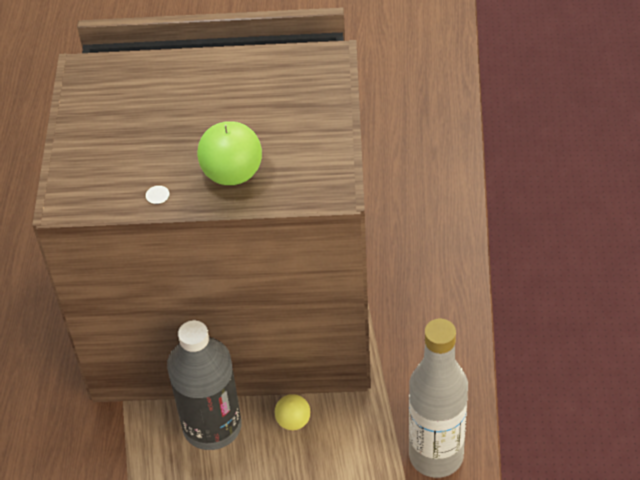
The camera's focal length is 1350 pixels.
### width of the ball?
about 4 cm

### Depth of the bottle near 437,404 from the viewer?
about 137 cm

